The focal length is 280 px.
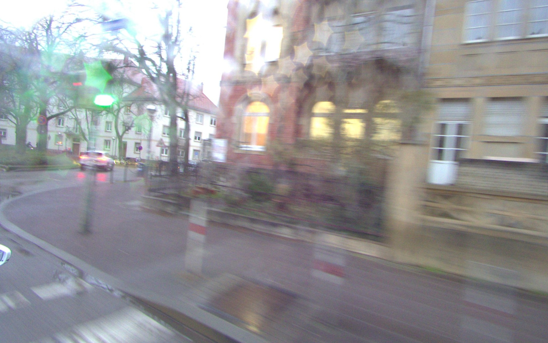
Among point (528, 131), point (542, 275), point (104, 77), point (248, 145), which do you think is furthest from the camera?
point (248, 145)

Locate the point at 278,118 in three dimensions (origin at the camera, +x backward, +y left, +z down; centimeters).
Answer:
(-1246, -12, -259)

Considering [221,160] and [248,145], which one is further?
[248,145]

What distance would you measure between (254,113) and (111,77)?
8.67 meters

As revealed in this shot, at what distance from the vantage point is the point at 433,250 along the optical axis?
466 centimetres

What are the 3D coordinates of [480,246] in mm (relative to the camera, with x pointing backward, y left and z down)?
(-4379, -3197, 1000)

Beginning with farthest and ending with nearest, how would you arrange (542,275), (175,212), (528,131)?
(528,131)
(175,212)
(542,275)

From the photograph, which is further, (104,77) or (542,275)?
(104,77)

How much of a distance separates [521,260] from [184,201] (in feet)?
22.2

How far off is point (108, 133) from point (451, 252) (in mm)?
53791

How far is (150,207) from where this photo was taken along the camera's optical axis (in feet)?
25.3

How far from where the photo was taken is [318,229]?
5.68 m

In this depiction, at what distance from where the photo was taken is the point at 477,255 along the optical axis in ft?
14.5

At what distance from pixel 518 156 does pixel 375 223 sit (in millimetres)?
6814

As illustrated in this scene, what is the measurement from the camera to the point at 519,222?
421cm

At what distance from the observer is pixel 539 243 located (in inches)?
161

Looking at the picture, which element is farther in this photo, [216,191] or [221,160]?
[221,160]

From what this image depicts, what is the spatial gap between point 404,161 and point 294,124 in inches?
303

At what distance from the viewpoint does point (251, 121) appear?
13786mm

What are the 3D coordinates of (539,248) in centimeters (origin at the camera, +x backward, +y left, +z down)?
(-405, -379, 96)

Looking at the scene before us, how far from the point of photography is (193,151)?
4847 centimetres

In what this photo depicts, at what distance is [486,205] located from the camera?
14.5 feet

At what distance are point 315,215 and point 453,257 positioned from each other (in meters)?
2.77
